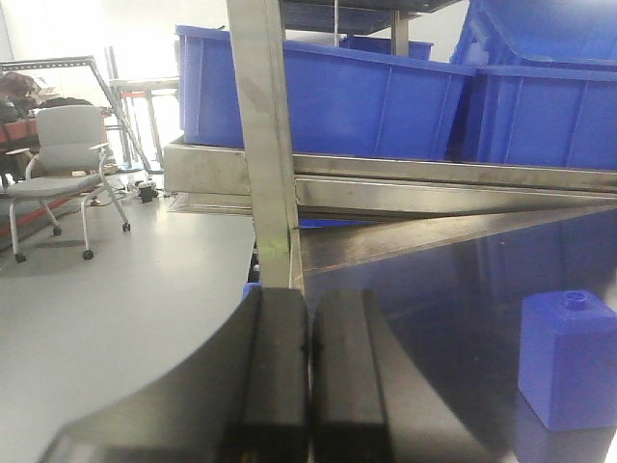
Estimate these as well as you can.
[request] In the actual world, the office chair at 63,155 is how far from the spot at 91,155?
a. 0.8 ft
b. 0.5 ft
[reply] b
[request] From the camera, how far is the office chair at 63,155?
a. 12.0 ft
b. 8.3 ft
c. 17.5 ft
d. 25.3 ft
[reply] b
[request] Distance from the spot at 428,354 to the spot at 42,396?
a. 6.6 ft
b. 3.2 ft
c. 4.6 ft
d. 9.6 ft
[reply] c
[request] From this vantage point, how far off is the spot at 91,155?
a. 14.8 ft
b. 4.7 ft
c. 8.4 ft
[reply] c
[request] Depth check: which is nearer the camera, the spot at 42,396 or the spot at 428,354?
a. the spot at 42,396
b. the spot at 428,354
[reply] b
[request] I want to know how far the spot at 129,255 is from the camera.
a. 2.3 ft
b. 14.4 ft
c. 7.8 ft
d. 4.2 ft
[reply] c
